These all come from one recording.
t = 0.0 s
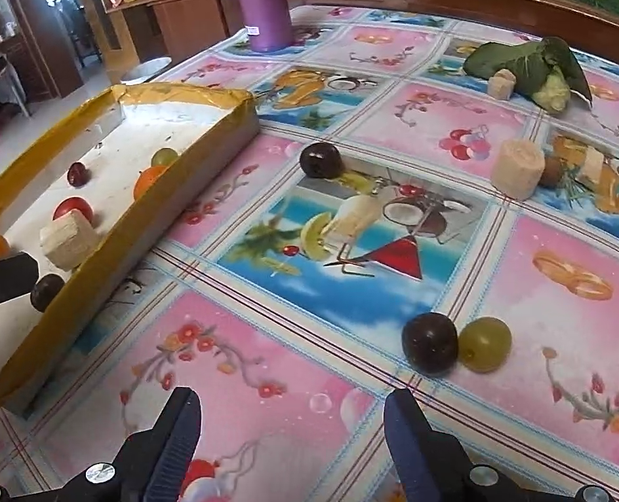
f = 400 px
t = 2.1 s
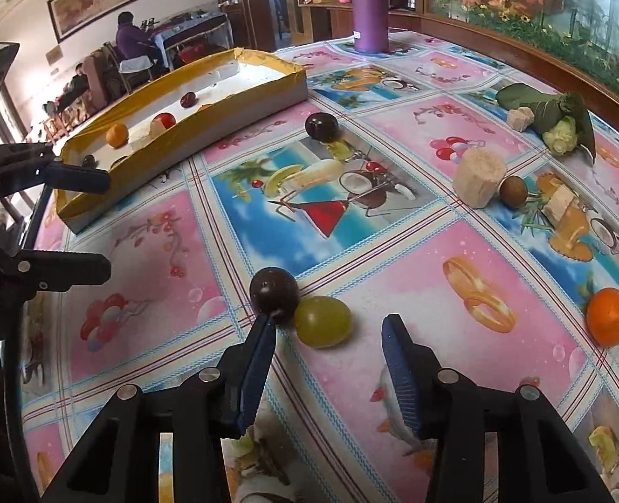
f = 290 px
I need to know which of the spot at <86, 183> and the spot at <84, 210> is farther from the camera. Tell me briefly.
Probably the spot at <84, 210>.
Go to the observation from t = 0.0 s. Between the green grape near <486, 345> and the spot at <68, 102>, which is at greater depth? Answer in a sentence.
My answer is the spot at <68, 102>.
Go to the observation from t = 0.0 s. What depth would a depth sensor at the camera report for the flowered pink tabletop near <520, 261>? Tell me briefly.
21 centimetres, roughly.
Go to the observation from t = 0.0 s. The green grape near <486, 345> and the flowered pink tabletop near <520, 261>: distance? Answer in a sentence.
My estimate is 7 centimetres.
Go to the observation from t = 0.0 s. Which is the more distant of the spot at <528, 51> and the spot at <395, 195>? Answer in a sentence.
The spot at <528, 51> sits farther back.
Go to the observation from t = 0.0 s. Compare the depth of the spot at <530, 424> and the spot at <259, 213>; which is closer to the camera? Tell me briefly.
The spot at <530, 424>, it seems.
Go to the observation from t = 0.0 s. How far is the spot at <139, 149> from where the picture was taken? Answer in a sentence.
It's roughly 35 centimetres from the lens.
